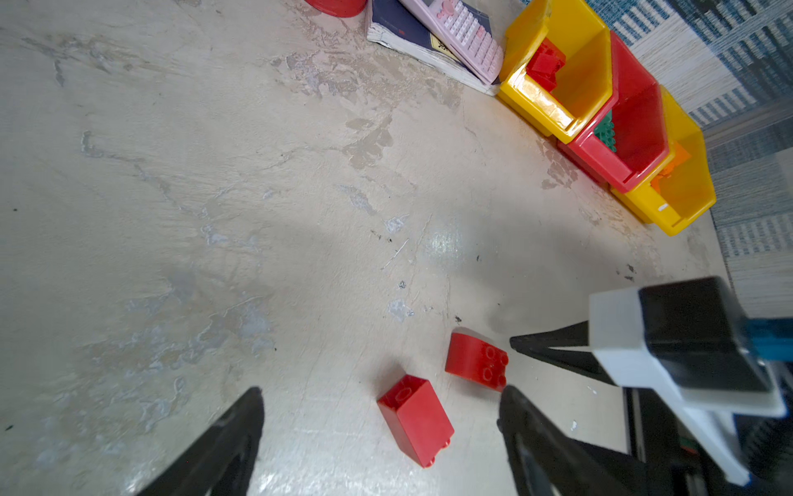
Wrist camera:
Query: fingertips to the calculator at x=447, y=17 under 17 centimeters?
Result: No.
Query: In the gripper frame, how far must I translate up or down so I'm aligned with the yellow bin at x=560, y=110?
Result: Up by 6.7 centimeters.
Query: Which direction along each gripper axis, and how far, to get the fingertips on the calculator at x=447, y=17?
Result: Right by 8.3 centimeters, up by 15.9 centimeters, forward by 33.5 centimeters.
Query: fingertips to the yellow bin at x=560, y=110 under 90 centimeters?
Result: Yes.
